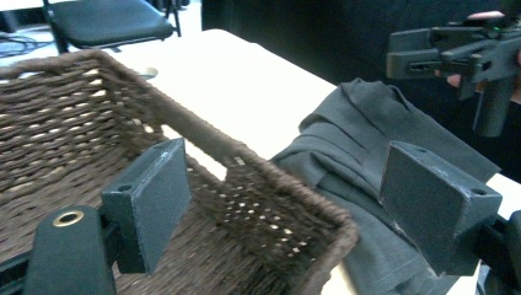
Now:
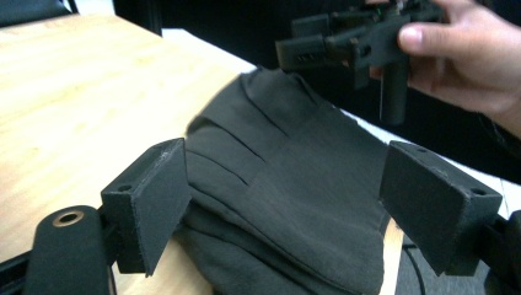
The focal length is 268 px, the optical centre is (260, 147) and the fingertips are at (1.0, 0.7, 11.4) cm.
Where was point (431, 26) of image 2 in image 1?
out of view
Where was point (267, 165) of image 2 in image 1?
[369, 154]
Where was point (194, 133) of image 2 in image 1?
[312, 125]
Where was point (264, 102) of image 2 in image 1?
[366, 107]
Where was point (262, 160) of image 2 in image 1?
[365, 150]
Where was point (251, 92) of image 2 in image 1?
[354, 98]
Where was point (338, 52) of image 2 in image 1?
[455, 65]
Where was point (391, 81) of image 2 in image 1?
[494, 95]
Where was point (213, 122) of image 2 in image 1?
[325, 118]
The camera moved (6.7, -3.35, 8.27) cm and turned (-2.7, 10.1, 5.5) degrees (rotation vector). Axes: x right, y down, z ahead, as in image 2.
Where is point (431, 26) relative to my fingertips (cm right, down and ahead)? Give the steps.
Match in image 1: out of view, so can't triangulate
Estimated depth ≈ 19.4 cm
Right of the camera ≈ 12.6 cm
Down from the camera ≈ -8.9 cm
Offset = (right, down, depth) − fingertips = (12.6, -8.9, 19.4) − (1.0, 0.7, 11.4) = (11.6, -9.6, 8.0) cm
If I closed now, would that point be between the fingertips? no
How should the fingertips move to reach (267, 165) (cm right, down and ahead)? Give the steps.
Match in image 1: (369, 154)
Lens distortion: small
Without the rotation = (369, 154) rotated by (2.7, -10.1, -5.5) degrees = (317, 134)
Parallax in x = 317 − 267 = 50 px
Pixels from centre = 317 − 260 = 57 px
Depth = (focal length × move right − pixels from centre × move ahead) / parallax = (268 × 6.7 − 57 × 8.27) / 50 = (1795.6 − 471.39) / 50 = 1324.21 / 50 = 26.5 cm
Right of the camera = (x − centre x) × depth / focal length = (267 − 260) × 26.5 / 268 = 0.7 cm
Down from the camera = (y − centre y) × depth / focal length = (165 − 147) × 26.5 / 268 = 1.8 cm
Offset = (right, down, depth) − fingertips = (0.7, 1.8, 26.5) − (1.0, 0.7, 11.4) = (-0.3, 1.1, 15.1) cm
If I closed now, would that point be between the fingertips? no
